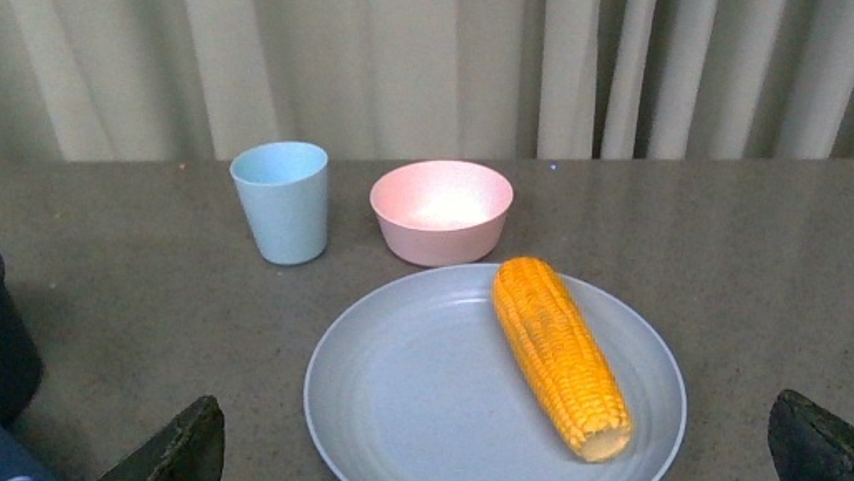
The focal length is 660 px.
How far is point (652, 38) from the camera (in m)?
0.662
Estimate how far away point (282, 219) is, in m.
0.520
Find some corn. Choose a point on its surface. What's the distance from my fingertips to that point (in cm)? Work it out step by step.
Where the fingertips would meet: pixel (491, 411), depth ≈ 10.0 cm
Corn: pixel (558, 357), depth ≈ 38.4 cm
Ahead = object depth - fingertip depth = 38.4 - 10.0 = 28.4 cm
Right of the fingertips ≈ 6.1 cm
Down from the fingertips ≈ 3.2 cm
Straight-line distance = √(ahead² + right² + down²) = √(28.4² + 6.1² + 3.2²) = 29.2 cm
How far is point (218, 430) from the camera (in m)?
0.097
